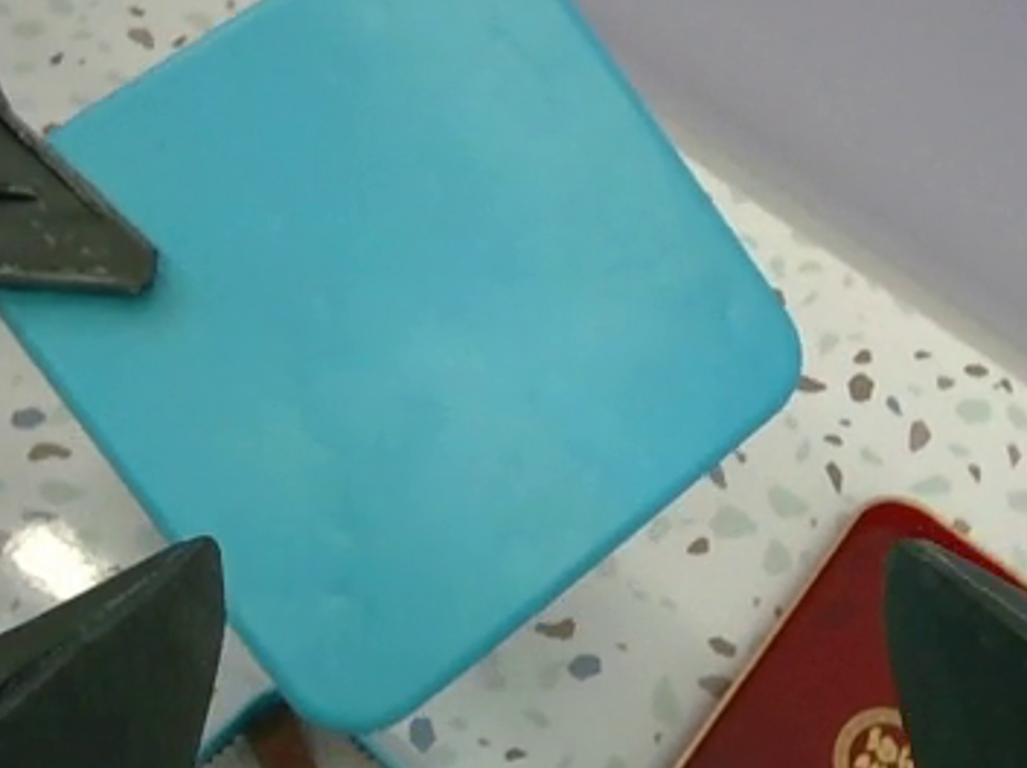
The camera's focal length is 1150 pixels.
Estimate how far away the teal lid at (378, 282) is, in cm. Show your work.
Physical span ≈ 17.9 cm
Edges: (201, 43), (589, 566)
Span in the image = √((589 − 201)² + (566 − 43)²) = 651 px
Distance = focal length × physical span ÷ span in the image = 1150 × 17.9 ÷ 651 = 31.6 cm
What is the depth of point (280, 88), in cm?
31.6
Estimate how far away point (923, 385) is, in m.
0.64
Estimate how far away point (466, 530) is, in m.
0.31
